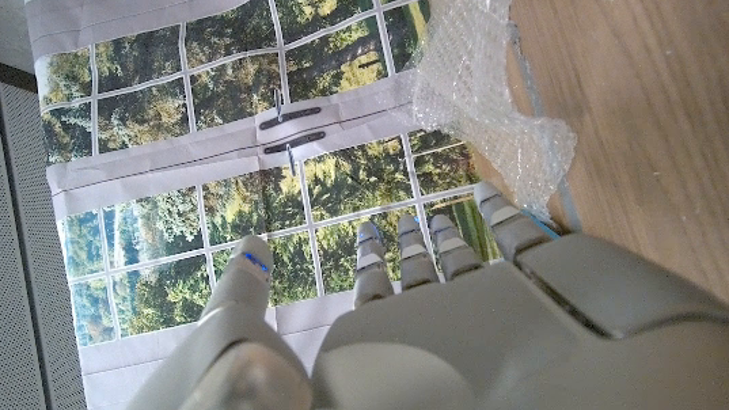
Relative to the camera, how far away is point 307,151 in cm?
55.0

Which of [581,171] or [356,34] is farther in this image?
[356,34]

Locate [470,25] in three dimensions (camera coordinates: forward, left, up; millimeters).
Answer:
(282, -97, 152)

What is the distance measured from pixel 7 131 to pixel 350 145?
1459mm

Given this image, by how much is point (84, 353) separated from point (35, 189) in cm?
102.3

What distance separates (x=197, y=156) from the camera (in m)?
0.568

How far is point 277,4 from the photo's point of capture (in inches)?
23.25

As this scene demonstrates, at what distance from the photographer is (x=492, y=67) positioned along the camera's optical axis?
0.591 feet

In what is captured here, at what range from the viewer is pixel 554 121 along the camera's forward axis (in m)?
0.206

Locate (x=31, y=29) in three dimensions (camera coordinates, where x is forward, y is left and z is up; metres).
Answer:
(0.643, 0.722, 0.350)

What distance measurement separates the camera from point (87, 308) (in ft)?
1.803

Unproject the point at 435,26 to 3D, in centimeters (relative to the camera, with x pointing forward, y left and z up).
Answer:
(46.5, -10.7, 25.0)

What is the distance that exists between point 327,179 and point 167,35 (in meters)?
0.446

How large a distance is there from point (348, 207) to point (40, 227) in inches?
53.74

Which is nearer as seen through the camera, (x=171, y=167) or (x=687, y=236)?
(x=687, y=236)

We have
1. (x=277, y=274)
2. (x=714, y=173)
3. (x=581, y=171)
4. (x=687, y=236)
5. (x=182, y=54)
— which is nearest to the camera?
(x=714, y=173)

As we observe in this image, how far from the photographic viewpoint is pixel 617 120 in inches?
6.53

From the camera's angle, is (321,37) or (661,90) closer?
(661,90)

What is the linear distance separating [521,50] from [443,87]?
96mm

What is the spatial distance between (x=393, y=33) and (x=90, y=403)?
82.8 centimetres

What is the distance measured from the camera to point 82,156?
0.578 meters

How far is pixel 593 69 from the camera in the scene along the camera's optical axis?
0.173 meters

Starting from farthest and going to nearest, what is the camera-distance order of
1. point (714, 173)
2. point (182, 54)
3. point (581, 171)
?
point (182, 54) → point (581, 171) → point (714, 173)
